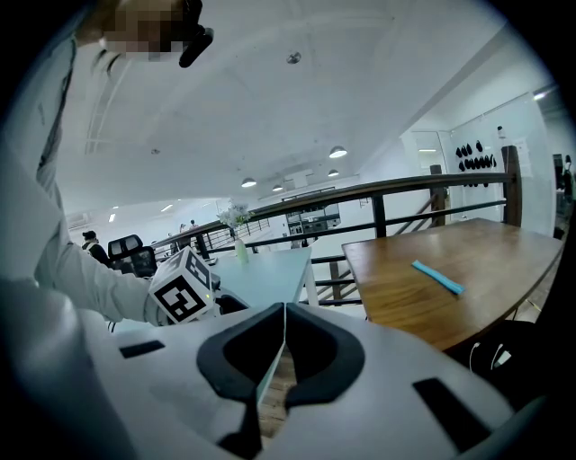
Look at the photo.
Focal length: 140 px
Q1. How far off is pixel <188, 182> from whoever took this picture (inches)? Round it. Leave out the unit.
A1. 124

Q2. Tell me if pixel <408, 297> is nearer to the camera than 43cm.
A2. Yes.

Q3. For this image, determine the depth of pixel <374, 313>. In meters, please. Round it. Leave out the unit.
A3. 0.23

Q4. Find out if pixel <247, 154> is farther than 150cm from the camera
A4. Yes.

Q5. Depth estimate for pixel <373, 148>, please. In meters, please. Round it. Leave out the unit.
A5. 3.28

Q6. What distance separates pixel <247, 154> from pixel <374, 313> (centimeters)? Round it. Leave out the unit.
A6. 457

